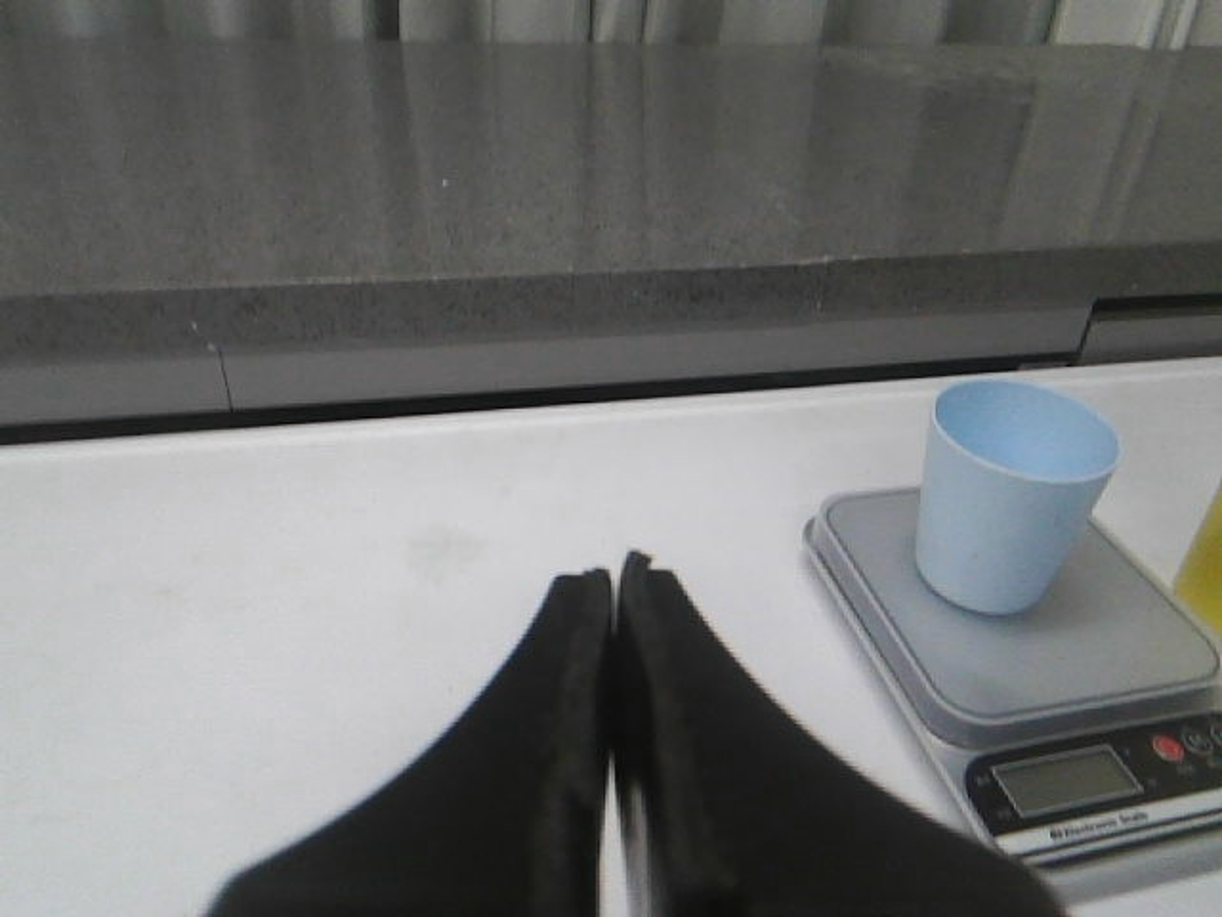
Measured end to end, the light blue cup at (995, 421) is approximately four inches.
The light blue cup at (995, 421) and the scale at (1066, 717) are five inches apart.
